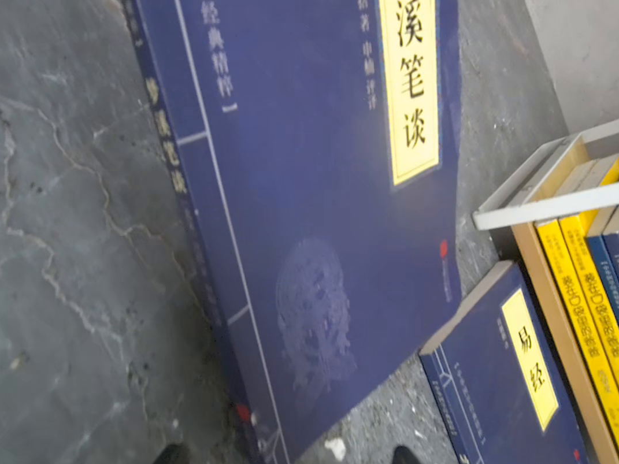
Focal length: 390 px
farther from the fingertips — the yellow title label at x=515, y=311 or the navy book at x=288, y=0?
The yellow title label

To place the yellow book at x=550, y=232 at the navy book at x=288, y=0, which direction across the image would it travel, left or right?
Left

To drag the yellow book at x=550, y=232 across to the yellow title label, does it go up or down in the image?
Down

